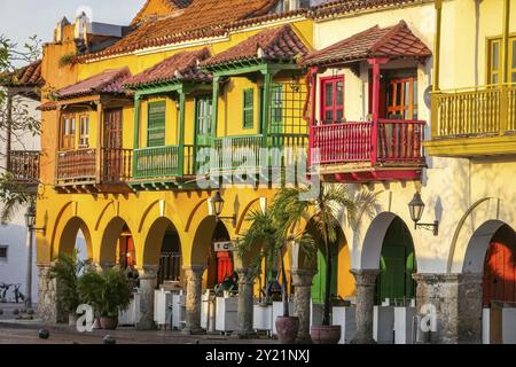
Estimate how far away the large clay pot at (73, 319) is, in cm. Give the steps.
Endpoints: (71, 312), (71, 327)
True size: about 35.0 cm
Apparent size = 327 - 312 = 15 px
Focal length: about 1920 px
Depth = focal length * true size / apparent size = 1920 * 35.0 / 15 = 4480.0 cm
